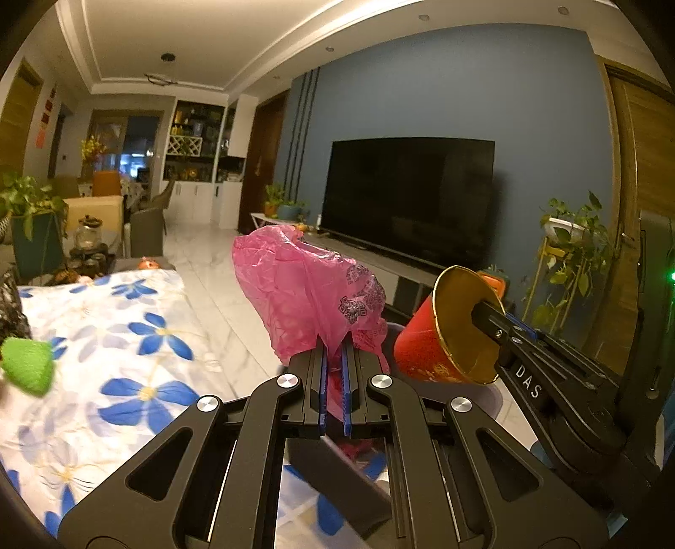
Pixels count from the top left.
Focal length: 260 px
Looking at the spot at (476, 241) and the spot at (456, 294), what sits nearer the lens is the spot at (456, 294).
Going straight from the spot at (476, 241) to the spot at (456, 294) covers 138 cm.
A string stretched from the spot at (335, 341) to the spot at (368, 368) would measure 2 cm.
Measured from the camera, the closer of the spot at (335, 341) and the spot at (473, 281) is the spot at (335, 341).
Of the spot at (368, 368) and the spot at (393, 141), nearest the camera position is the spot at (368, 368).
